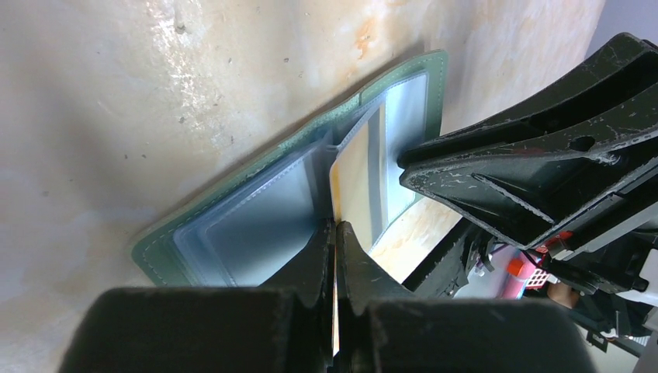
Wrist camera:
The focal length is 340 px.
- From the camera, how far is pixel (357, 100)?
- 14.8 centimeters
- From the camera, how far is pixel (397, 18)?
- 14.8 centimeters
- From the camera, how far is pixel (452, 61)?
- 20.1 centimeters
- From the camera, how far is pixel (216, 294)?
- 3.3 centimeters
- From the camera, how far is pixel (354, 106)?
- 14.8 centimeters
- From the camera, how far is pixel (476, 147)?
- 17.7 centimeters
